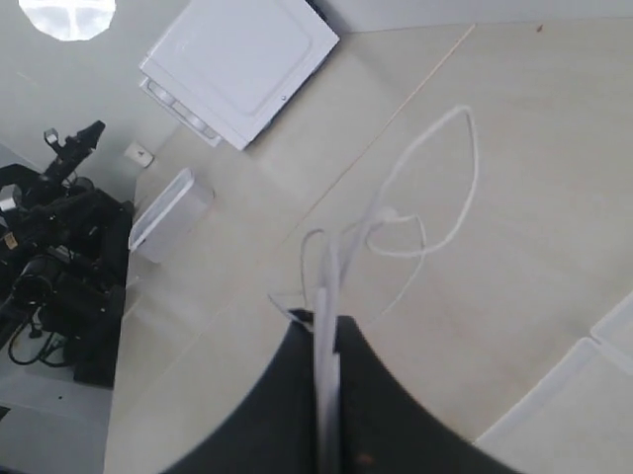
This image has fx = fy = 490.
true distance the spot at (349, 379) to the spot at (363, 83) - 72.6 cm.
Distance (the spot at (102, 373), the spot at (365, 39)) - 94.8 cm.
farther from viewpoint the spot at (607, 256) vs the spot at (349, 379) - The spot at (607, 256).
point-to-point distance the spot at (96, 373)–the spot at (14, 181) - 65.8 cm.
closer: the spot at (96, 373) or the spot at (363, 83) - The spot at (363, 83).
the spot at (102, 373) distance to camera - 115.6 cm.
